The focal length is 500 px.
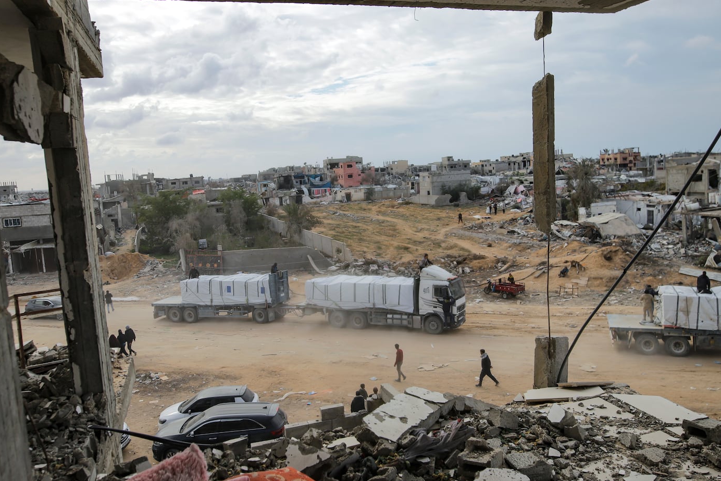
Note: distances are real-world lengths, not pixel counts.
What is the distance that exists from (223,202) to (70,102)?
30.3m

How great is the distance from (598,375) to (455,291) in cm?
543

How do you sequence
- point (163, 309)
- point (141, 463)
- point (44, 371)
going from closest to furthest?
point (141, 463), point (44, 371), point (163, 309)

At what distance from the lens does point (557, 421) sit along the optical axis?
17.7 feet

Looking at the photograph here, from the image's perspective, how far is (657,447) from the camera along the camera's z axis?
4905 mm

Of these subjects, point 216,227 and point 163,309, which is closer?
point 163,309

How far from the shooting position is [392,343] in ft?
52.5

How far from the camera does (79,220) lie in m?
5.96

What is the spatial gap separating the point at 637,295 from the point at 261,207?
85.8 feet

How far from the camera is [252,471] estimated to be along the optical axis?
4.51 meters

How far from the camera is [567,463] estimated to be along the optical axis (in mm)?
4617

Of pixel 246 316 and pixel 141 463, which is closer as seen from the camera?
pixel 141 463

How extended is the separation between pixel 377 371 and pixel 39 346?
9.37m

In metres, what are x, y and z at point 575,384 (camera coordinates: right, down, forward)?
(3.07, 2.05, 7.03)

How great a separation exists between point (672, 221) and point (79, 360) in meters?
31.9

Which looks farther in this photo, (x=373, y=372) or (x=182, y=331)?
(x=182, y=331)

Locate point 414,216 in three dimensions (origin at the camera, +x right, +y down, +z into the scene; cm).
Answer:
(501, -219, 4619)

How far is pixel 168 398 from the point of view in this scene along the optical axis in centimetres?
1255

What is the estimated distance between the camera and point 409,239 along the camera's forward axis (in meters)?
33.5

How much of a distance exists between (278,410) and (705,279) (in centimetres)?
1250

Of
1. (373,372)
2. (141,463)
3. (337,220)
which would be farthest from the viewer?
(337,220)

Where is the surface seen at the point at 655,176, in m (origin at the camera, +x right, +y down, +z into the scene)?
(34.21, -7.36, 56.97)

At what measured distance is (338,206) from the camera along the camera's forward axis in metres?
53.9
